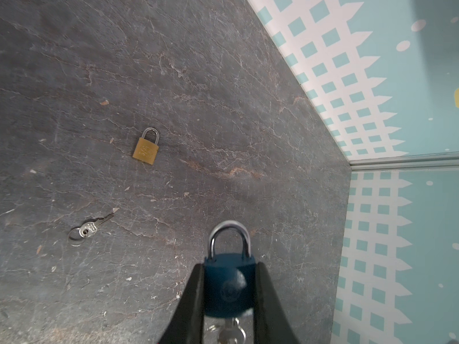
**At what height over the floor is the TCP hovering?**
172 mm

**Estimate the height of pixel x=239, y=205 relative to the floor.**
0 mm

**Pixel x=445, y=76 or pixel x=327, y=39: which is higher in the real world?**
Pixel x=445, y=76

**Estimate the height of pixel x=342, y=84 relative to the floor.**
66 mm

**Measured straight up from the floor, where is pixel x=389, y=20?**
183 mm

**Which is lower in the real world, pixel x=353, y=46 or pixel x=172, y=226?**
Pixel x=172, y=226

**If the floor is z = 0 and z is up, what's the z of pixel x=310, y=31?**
55 mm

